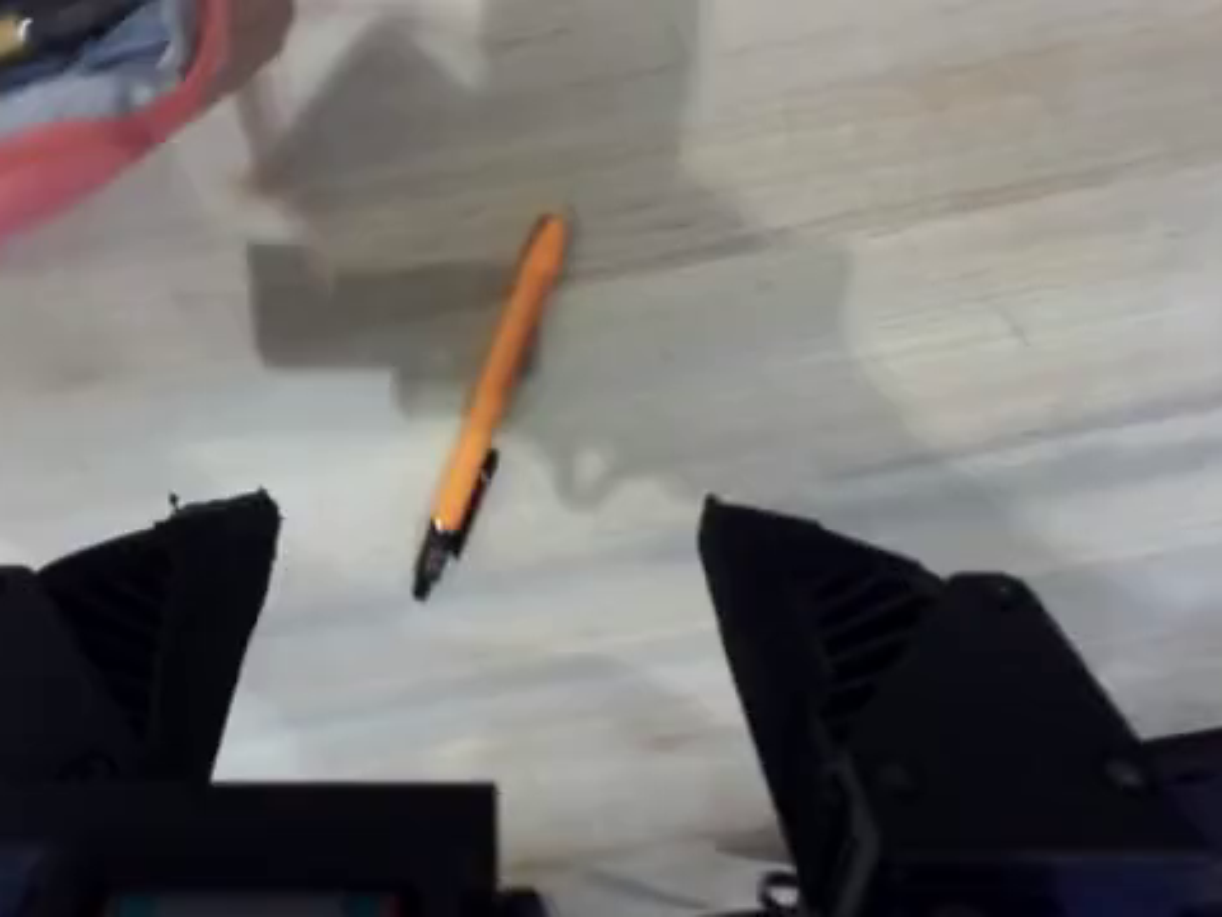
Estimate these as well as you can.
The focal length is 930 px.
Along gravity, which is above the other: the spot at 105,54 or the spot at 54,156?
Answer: It's the spot at 54,156.
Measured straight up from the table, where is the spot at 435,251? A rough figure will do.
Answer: It's 0.00 m up.
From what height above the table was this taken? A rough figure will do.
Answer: It's 0.29 m up.
